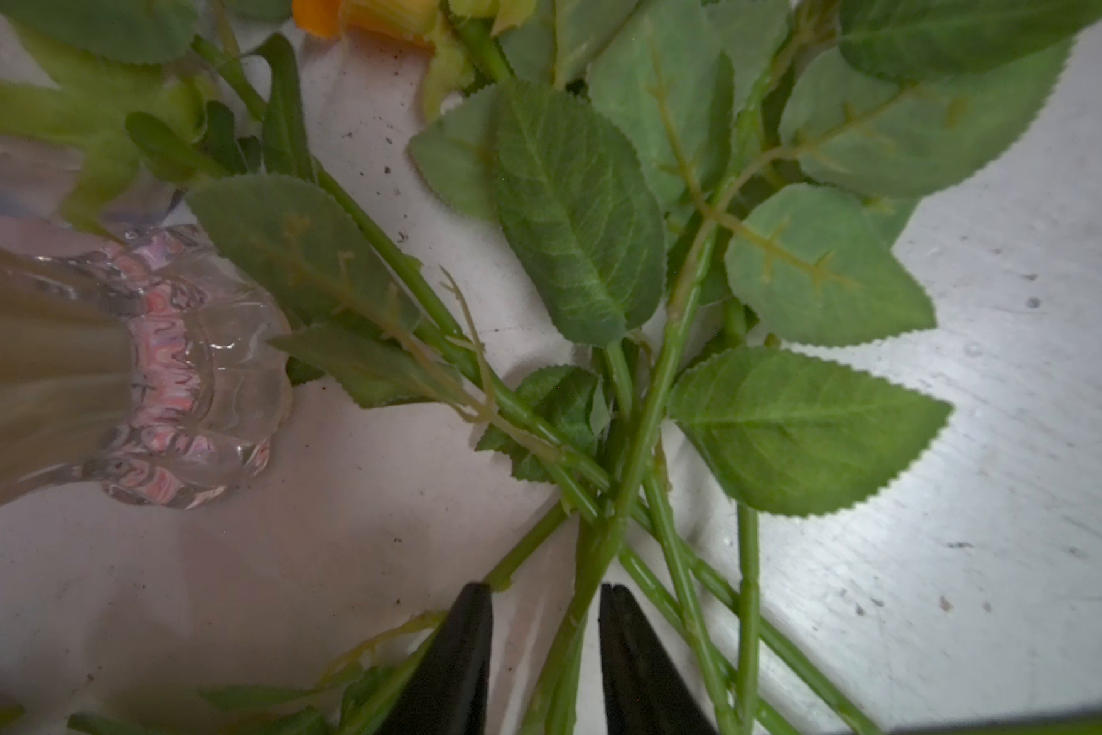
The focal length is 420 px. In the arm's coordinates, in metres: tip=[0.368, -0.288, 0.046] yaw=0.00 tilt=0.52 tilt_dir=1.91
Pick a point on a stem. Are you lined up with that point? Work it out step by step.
Stem: pixel (750, 543)
Spot straight below the gripper: (561, 551)
Gap right in the picture ≈ 0.052 m
Gap up in the picture ≈ 0.008 m
Picture right, in the arm's axes = (cos(yaw), sin(yaw)) = (cos(0.00), sin(0.00)) = (1.000, 0.000)
Picture up, in the arm's axes = (-sin(yaw), cos(yaw)) = (0.000, 1.000)
Move = gap right · picture right + gap up · picture up = 0.052 · (1.000, 0.000) + 0.008 · (0.000, 1.000) = (0.052, 0.008) m
New position = tip + move = (0.368, -0.288) + (0.052, 0.008) = (0.420, -0.280) m
Distance to move = √(0.052² + 0.008²) = 0.053 m
Lined up (within 0.02 m)? 0.053 ≥ 0.02, so no
